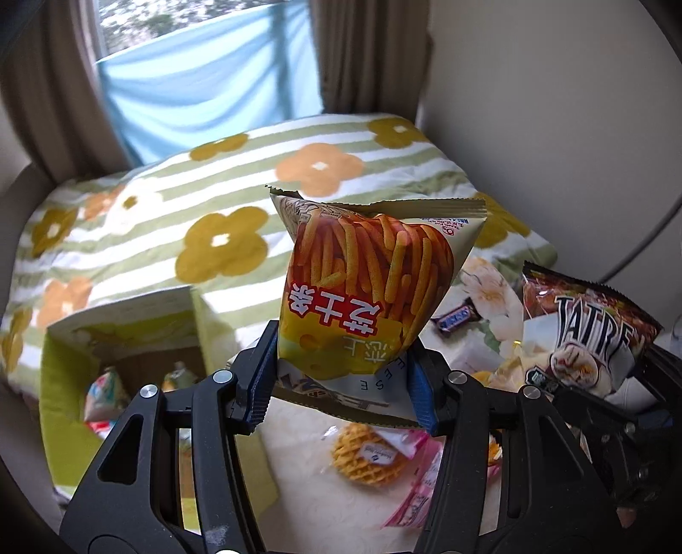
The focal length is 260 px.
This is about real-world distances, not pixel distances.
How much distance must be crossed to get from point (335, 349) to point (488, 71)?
102.9 cm

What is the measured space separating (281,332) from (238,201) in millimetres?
773

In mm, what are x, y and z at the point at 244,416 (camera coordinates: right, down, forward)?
(-28, 46, 64)

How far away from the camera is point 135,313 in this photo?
244 millimetres

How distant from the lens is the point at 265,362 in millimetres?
87

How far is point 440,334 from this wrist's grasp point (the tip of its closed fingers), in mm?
265

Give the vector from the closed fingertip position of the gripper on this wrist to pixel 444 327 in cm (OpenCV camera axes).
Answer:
(14.4, 5.7, 20.7)

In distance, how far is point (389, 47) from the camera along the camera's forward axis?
0.881 metres

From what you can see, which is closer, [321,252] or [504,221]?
[321,252]

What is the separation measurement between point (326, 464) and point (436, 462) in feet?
0.438

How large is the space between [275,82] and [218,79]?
28.3 cm

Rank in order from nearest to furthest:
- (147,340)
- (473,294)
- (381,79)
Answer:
(147,340), (473,294), (381,79)

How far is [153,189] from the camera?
814 millimetres

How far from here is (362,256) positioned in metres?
0.085

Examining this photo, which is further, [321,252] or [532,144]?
[532,144]

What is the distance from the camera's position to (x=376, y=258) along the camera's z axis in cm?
8.4

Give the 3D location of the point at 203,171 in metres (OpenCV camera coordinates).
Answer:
(-0.517, -0.337, 0.854)

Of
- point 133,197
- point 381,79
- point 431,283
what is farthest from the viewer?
point 381,79

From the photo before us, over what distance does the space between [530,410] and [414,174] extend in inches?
34.72

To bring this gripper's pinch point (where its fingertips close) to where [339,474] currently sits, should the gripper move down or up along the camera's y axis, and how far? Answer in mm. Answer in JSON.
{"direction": "down", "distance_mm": 227}

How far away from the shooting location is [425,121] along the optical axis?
111.3 cm

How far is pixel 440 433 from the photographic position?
62mm

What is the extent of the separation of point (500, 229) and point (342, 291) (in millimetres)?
689

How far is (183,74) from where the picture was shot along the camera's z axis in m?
0.819

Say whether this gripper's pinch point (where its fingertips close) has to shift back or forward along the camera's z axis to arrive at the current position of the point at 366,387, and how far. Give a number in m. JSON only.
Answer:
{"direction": "back", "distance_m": 0.038}

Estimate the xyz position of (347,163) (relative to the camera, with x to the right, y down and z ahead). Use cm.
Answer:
(2.3, -34.1, 87.4)

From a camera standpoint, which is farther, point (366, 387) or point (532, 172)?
point (532, 172)
